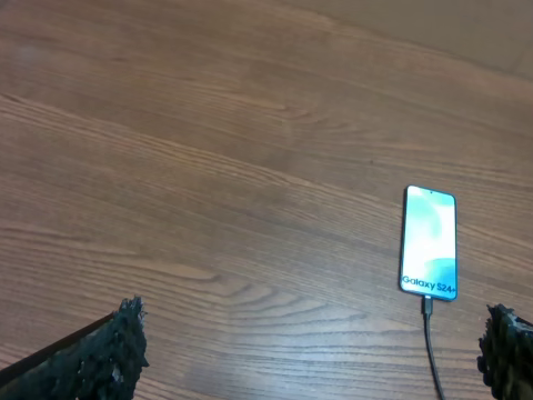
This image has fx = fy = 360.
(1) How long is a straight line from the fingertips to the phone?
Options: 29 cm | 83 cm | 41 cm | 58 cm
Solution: 41 cm
